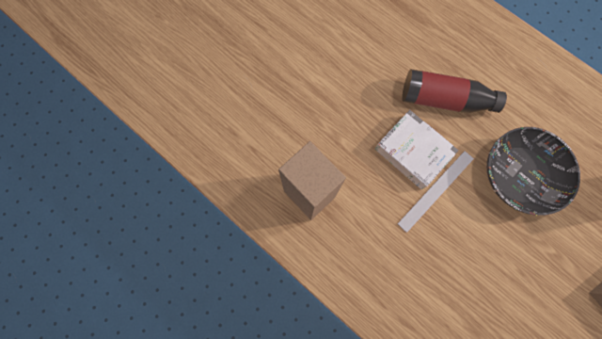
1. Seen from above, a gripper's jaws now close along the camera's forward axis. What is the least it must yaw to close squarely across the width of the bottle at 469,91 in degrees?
11
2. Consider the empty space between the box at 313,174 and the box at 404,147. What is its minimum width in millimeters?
92
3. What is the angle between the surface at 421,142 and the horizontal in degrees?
0
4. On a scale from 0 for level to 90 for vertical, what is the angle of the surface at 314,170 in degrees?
0
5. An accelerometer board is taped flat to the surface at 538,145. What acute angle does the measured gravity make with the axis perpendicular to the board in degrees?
45
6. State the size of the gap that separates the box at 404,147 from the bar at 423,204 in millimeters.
8
